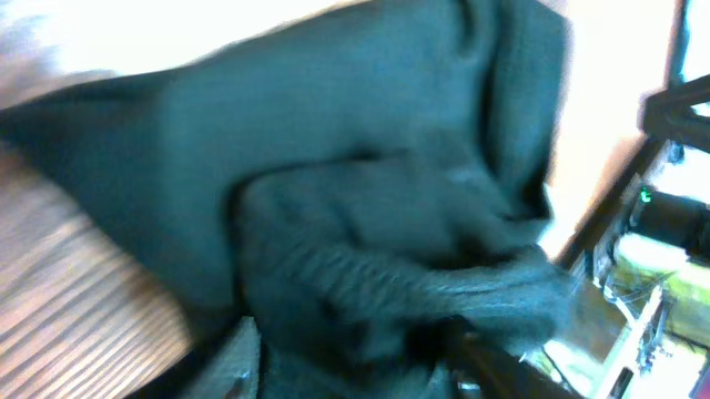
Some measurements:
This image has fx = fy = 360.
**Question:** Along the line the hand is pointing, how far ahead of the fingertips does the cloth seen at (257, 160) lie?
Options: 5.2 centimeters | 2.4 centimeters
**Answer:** 5.2 centimeters

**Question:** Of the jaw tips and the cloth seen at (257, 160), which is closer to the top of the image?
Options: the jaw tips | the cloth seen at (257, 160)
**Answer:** the cloth seen at (257, 160)

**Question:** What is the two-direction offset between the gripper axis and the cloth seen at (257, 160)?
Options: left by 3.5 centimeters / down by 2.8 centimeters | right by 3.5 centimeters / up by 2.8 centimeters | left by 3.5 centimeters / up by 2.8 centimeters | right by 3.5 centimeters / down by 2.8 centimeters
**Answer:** left by 3.5 centimeters / up by 2.8 centimeters

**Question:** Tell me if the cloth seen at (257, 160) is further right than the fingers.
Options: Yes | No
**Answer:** No

